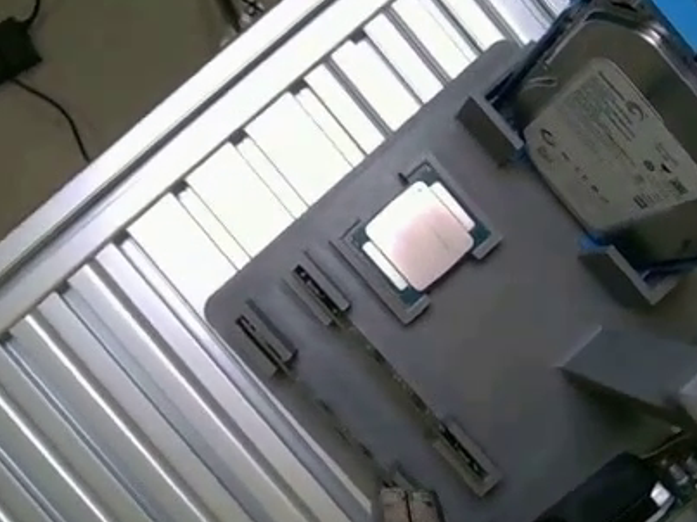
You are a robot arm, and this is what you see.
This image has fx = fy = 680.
nearer the camera, pixel (663, 161) or pixel (173, 412): pixel (663, 161)
nearer the camera, the processor chip at (417, 234) or pixel (668, 47): pixel (668, 47)
the holder at (526, 329) depth (cm): 34.3
true distance the holder at (526, 329) to the processor chip at (417, 234) (cm): 7.5
range to pixel (301, 438) (cm): 34.6
